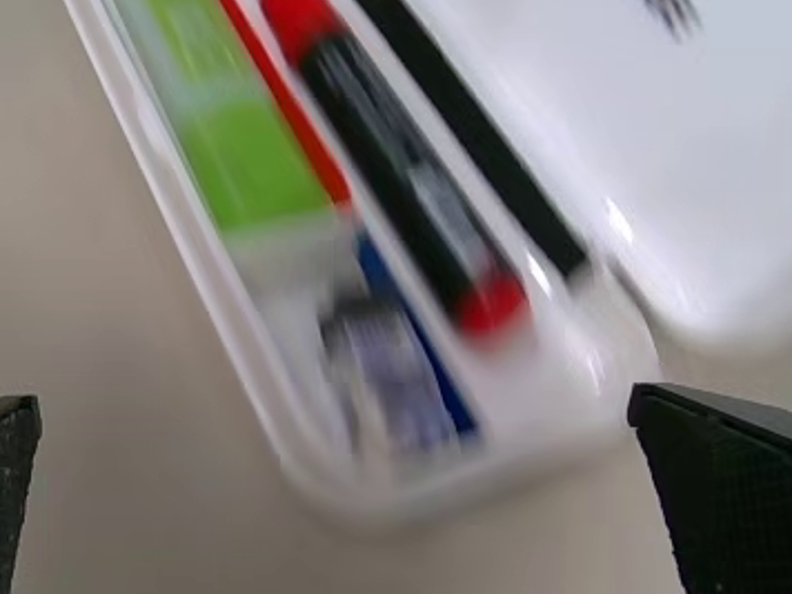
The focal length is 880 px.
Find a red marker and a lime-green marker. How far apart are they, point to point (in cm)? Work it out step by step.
Red marker: at (470, 279), depth ≈ 19.5 cm
Lime-green marker: at (248, 163), depth ≈ 20.6 cm
Offset in the image plane ≈ 5.7 cm
Depth offset = 20.6 - 19.5 = 1.1 cm
Total distance = √(offset in the image plane² + depth offset²) = √(5.7² + 1.1²) = 5.8 cm
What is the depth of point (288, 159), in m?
0.21
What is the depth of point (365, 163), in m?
0.21
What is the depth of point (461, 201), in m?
0.21
